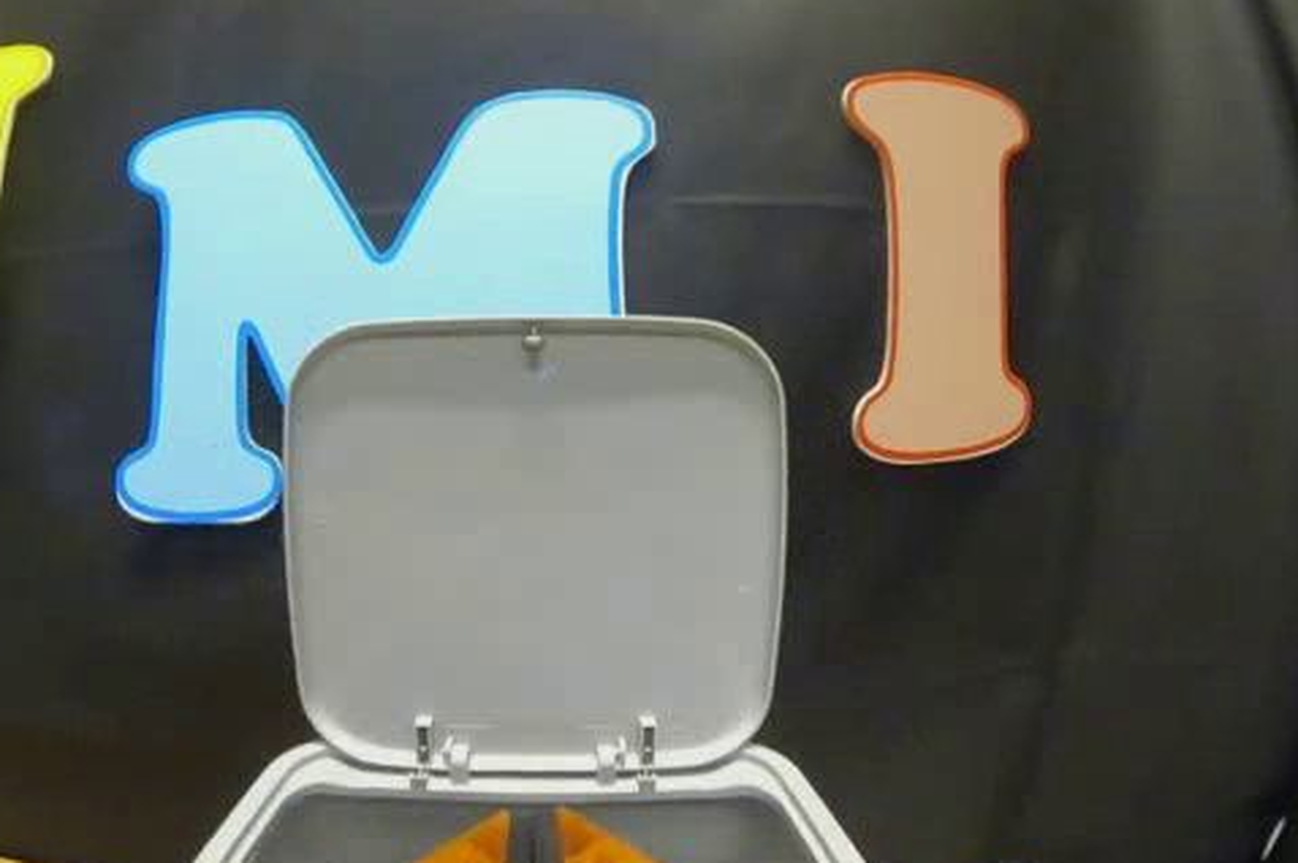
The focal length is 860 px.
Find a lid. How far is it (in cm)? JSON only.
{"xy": [528, 457], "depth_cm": 30.2}
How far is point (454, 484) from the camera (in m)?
0.30
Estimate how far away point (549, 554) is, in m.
0.31
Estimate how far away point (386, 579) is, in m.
0.31
